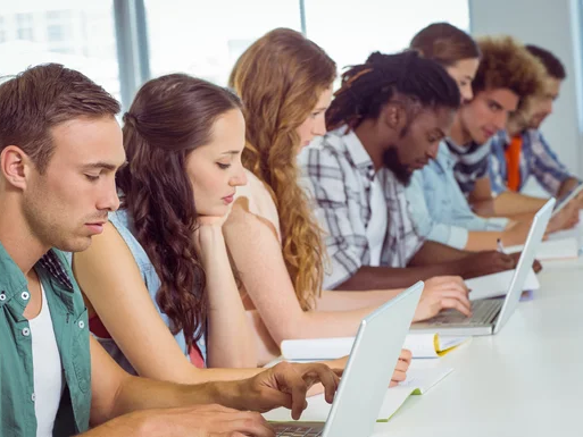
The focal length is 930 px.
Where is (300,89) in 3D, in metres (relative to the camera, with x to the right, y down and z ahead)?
(0.02, -0.30, 2.13)

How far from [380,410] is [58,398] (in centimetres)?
45

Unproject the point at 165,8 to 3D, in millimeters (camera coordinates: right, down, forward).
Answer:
(-912, -1520, 6722)

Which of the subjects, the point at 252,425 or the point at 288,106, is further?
the point at 288,106

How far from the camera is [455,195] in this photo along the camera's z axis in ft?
11.9

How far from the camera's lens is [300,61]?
7.01 ft

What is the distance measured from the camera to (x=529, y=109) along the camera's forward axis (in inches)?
174

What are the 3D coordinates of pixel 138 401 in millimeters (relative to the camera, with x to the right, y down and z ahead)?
(-228, 272, 1381)

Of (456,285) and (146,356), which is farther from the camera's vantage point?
(456,285)

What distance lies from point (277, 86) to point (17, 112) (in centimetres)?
105

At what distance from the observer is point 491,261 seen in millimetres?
2493

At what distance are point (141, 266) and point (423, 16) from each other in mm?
5215

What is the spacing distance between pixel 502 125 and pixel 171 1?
11.5 ft

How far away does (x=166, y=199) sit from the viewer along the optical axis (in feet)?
5.48

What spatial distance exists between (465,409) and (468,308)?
69cm

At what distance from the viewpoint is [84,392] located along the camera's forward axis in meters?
1.31

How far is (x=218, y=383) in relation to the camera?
1361 millimetres

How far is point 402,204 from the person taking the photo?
2.86m

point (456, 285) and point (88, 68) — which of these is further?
point (88, 68)

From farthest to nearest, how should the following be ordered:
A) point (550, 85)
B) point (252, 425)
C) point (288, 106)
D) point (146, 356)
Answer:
point (550, 85) > point (288, 106) > point (146, 356) > point (252, 425)

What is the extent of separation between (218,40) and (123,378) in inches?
217

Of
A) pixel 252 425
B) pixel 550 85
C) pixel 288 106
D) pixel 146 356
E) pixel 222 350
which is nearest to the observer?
pixel 252 425

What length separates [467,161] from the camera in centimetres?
401
